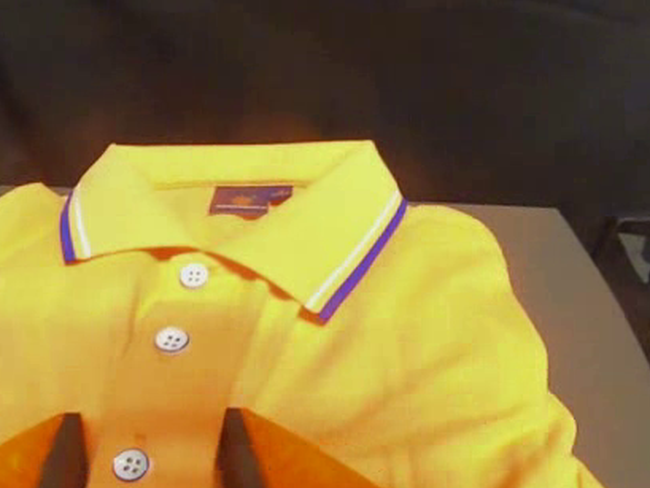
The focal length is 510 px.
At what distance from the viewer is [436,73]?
64.7 centimetres

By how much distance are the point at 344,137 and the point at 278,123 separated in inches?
3.70

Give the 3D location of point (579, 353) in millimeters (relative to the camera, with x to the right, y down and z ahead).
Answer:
(142, 66, 242)

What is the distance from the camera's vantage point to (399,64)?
0.63m

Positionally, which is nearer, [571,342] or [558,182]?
[571,342]

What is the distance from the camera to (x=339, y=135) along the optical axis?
69.7cm

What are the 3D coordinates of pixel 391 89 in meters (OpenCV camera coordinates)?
(0.100, -0.229, 0.657)

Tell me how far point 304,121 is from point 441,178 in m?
0.23

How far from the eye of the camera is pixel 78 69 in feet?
1.91

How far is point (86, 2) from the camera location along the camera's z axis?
52.2 centimetres

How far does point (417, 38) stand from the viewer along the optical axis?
24.06 inches

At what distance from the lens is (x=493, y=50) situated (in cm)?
62.9

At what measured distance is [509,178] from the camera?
77.1cm

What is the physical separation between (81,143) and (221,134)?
0.675ft

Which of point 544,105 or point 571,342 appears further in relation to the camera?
point 544,105

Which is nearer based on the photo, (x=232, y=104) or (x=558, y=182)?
(x=232, y=104)

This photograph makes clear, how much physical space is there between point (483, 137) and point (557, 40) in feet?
0.68
